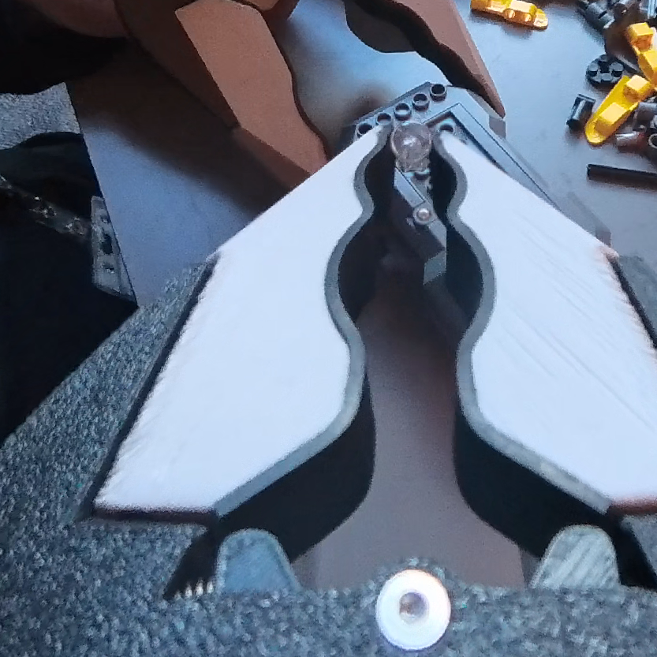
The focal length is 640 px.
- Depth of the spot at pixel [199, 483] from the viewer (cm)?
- Measured from the camera, the spot at pixel [199, 483] is 7.2 centimeters away.
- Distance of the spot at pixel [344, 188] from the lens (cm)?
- The range from the camera to the spot at pixel [344, 188] is 11.1 centimeters.
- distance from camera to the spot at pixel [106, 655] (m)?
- Measured from the camera, the spot at pixel [106, 655] is 0.058 meters away.
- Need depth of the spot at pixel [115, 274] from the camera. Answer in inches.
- The spot at pixel [115, 274] appears at a camera distance of 11.5 inches.
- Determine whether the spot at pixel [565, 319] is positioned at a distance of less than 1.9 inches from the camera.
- no
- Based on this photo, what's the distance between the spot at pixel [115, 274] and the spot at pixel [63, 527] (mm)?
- The direct distance between the spot at pixel [115, 274] and the spot at pixel [63, 527] works out to 236 millimeters.
